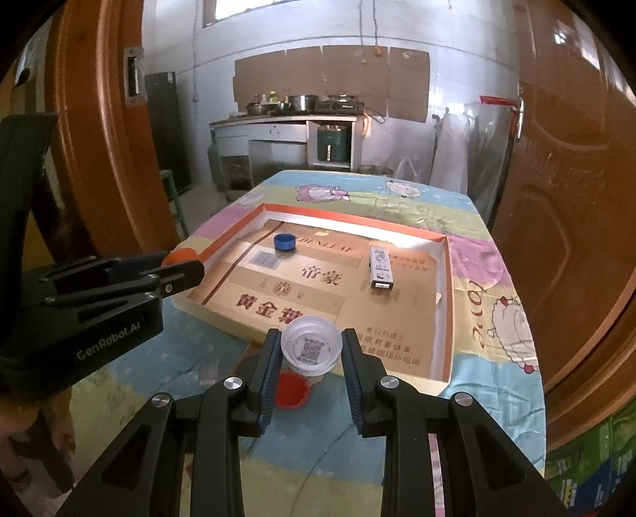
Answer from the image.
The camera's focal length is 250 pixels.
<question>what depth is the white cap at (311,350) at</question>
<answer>11.6 centimetres</answer>
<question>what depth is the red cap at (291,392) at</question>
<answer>17.9 centimetres</answer>
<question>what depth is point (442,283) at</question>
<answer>26.9 centimetres</answer>
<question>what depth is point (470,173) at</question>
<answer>127.7 centimetres</answer>
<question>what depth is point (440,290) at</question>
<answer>26.6 centimetres</answer>
